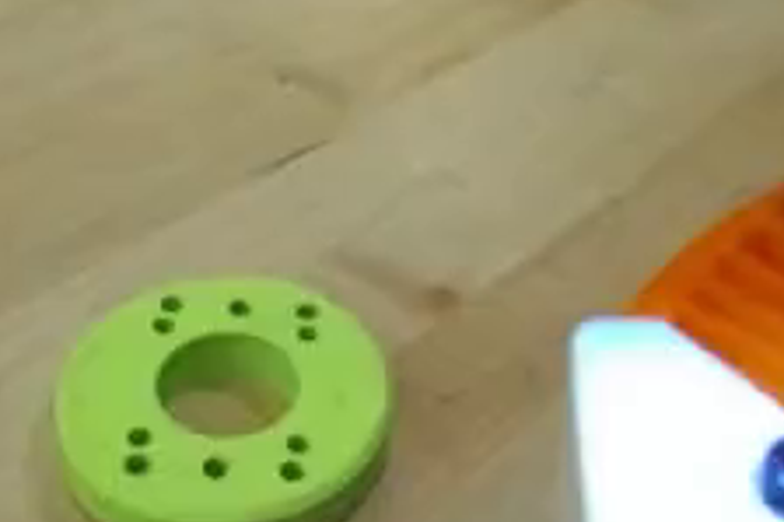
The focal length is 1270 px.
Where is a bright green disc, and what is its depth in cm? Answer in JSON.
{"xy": [201, 495], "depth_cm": 31.4}
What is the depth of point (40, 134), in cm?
44.6
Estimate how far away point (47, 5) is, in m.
0.511
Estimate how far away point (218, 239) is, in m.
0.416
